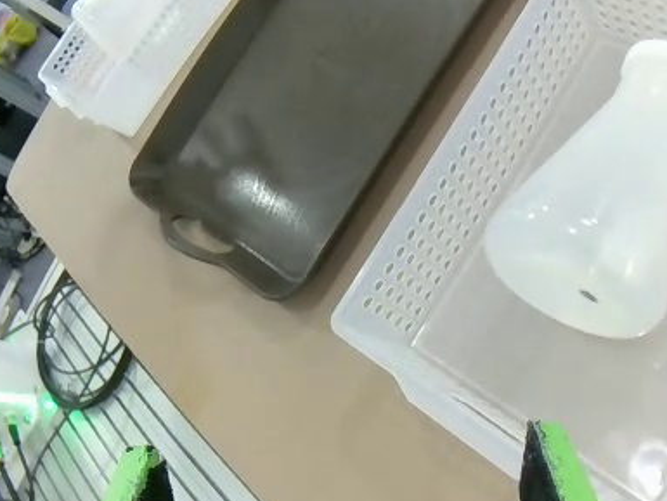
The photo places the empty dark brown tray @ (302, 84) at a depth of 559 mm.
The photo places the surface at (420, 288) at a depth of 392 mm.
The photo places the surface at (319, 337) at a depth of 457 mm.
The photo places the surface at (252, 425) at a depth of 462 mm.
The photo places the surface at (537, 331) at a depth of 367 mm.
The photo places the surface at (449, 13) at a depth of 492 mm.
